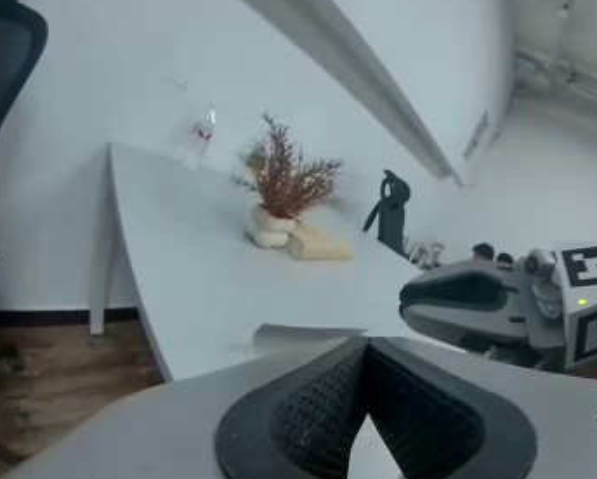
> the depth at pixel (519, 117)? Use metres. Round it. Tell me briefly.
Maybe 2.4m.
> Find the depth of pixel (209, 120). Use metres. Round it. Tell me briefly.
0.8m.
> Does pixel (590, 183) fall at a range of less than 0.8m from the camera?
no
